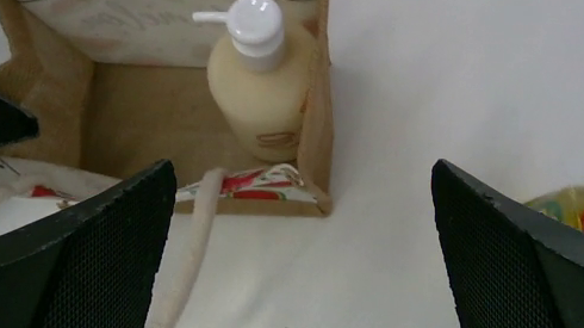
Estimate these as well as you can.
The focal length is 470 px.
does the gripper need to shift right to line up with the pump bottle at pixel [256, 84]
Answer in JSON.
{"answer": false}
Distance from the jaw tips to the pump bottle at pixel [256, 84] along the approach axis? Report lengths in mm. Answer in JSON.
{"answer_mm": 109}
